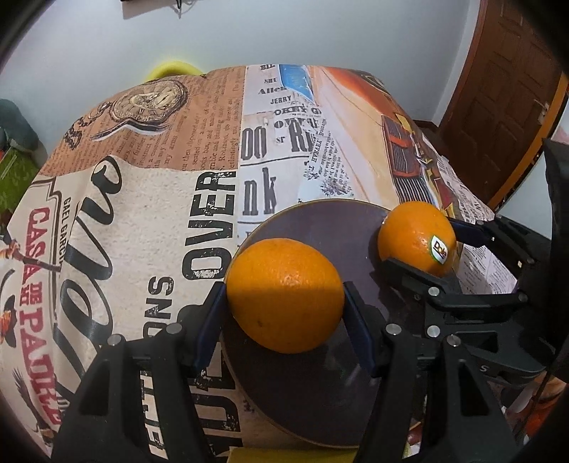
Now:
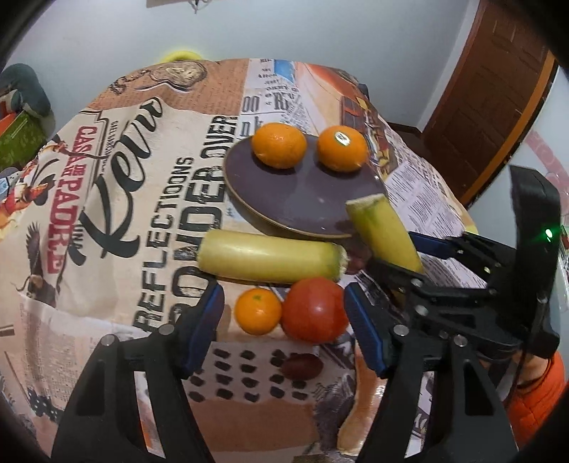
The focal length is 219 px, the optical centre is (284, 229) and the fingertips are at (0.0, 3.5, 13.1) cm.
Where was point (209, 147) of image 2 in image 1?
[195, 251]
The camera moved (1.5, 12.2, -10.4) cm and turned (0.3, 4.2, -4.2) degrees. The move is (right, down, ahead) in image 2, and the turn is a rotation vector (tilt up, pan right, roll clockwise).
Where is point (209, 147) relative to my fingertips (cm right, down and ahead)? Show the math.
Same point in image 1: (195, 251)
Lens distortion: too large to triangulate
Depth ~ 26.4 cm
Right of the camera ~ -9.9 cm
Down from the camera ~ -10.8 cm
Offset = (right, down, depth) - fingertips = (-9.9, -10.8, 26.4) - (0.0, 3.5, 13.1) = (-9.9, -14.3, 13.3) cm
Would closing now pinch that exact spot? no
